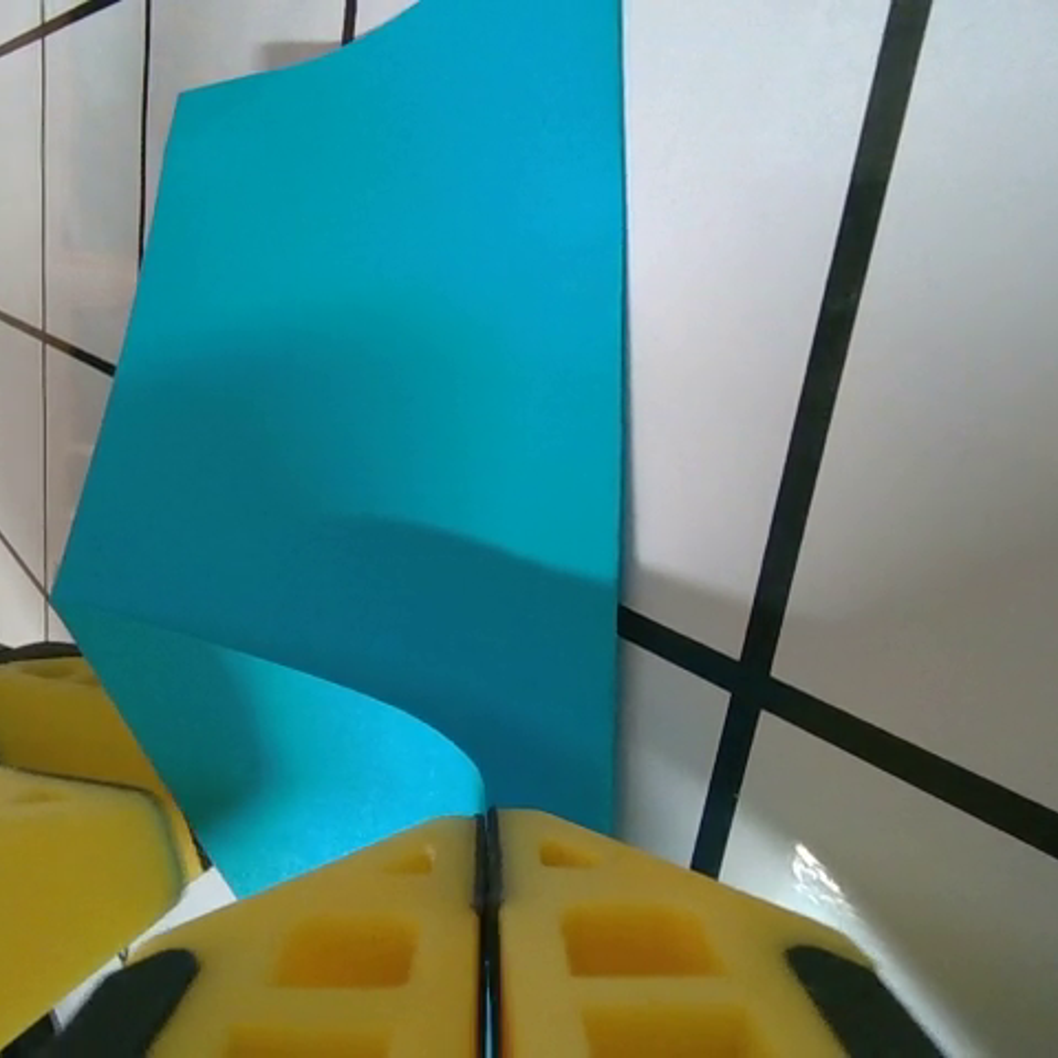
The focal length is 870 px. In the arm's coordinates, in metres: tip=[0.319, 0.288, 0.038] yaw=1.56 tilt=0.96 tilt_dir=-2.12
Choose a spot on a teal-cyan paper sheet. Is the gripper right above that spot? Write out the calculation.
Teal-cyan paper sheet: pixel (327, 351)
Where the gripper would land: (653, 803)
Offset right in the image ≈ -0.060 m
Offset up in the image ≈ 0.065 m
Image right, in the arm's axes = (cos(yaw), sin(yaw)) = (cos(1.56), sin(1.56)) = (0.011, 1.000)
Image up, in the arm's axes = (-sin(yaw), cos(yaw)) = (-1.000, 0.011)
Move = offset right × image right + offset up × image up = -0.060 × (0.011, 1.000) + 0.065 × (-1.000, 0.011) = (-0.066, -0.059) m
Target = tip + move = (0.319, 0.288) + (-0.066, -0.059) = (0.253, 0.229) m
Length of the move = √((-0.066)² + (-0.059)²) = 0.089 m
Lined up (within 0.02 m)? 0.089 ≥ 0.02, so no
